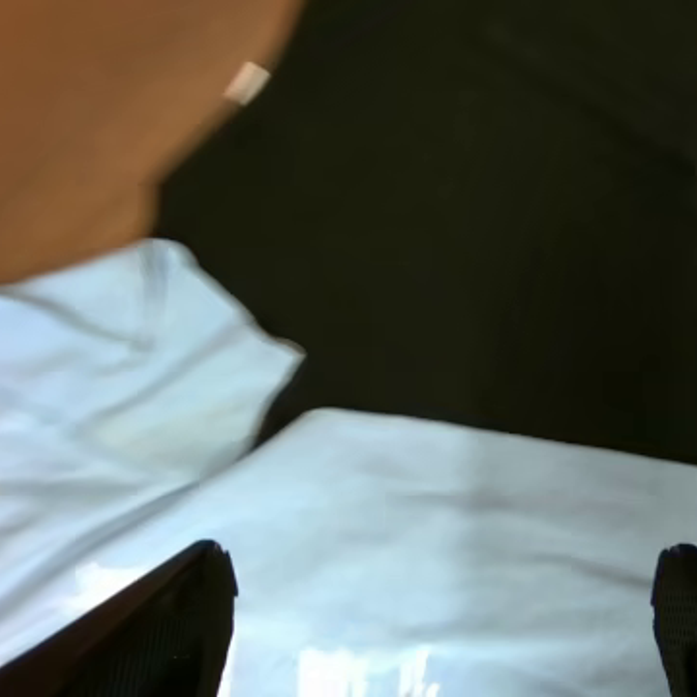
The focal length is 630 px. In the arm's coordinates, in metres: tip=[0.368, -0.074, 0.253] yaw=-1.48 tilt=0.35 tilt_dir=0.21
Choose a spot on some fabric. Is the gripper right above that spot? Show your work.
Fabric: pixel (53, 415)
Spot straight below the gripper: (463, 368)
Error right in the picture ≈ -0.246 m
Error up in the picture ≈ -0.032 m
Picture right, in the arm's axes = (cos(yaw), sin(yaw)) = (cos(-1.48), sin(-1.48)) = (0.091, -0.996)
Picture up, in the arm's axes = (-sin(yaw), cos(yaw)) = (0.996, 0.091)
Move = error right × picture right + error up × picture up = -0.246 × (0.091, -0.996) + (-0.032) × (0.996, 0.091) = (-0.054, 0.242) m
New position = tip + move = (0.368, -0.074) + (-0.054, 0.242) = (0.314, 0.168) m
Length of the move = √((-0.054)² + 0.242²) = 0.248 m
Lined up (within 0.02 m)? 0.248 ≥ 0.02, so no
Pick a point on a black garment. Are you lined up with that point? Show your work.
Black garment: pixel (587, 239)
Spot straight below the gripper: (463, 368)
Error right in the picture ≈ 0.068 m
Error up in the picture ≈ 0.072 m
Picture right, in the arm's axes = (cos(yaw), sin(yaw)) = (cos(-1.48), sin(-1.48)) = (0.091, -0.996)
Picture up, in the arm's axes = (-sin(yaw), cos(yaw)) = (0.996, 0.091)
Move = error right × picture right + error up × picture up = 0.068 × (0.091, -0.996) + 0.072 × (0.996, 0.091) = (0.078, -0.061) m
New position = tip + move = (0.368, -0.074) + (0.078, -0.061) = (0.446, -0.135) m
Length of the move = √(0.078² + (-0.061)²) = 0.099 m
Lined up (within 0.02 m)? 0.099 ≥ 0.02, so no
